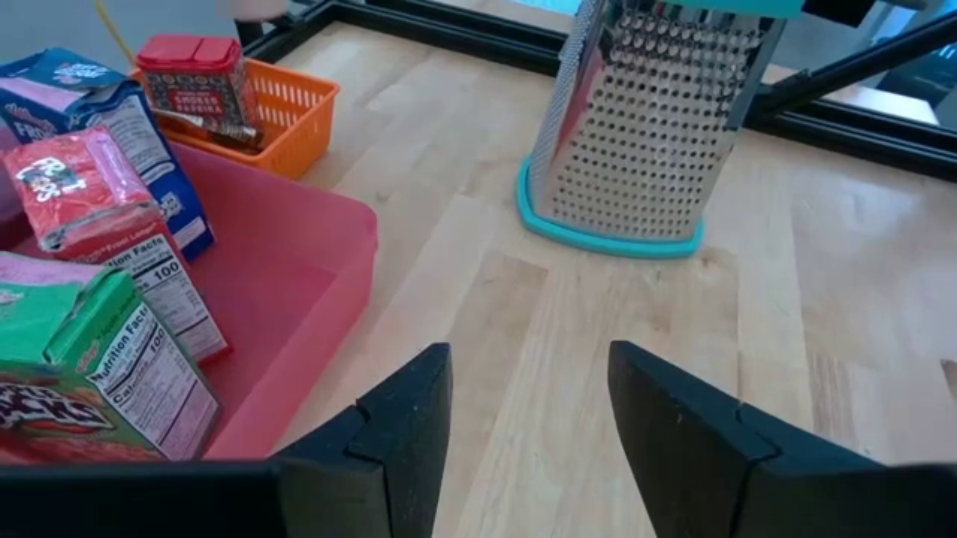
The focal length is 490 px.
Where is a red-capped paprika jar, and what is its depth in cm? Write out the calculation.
Pixel: (190, 66)
Edge pixels: (196, 114), (201, 38)
Size in the image = √((201 − 196)² + (114 − 38)²) = 76 px
Physical size ≈ 5.7 cm
Distance from the camera = focal length × physical size ÷ size in the image = 490 × 5.7 ÷ 76 = 36.8 cm
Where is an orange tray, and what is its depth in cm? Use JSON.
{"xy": [293, 96], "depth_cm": 40.2}
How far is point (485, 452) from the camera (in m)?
0.27
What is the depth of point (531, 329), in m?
0.33
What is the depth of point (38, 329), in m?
0.16
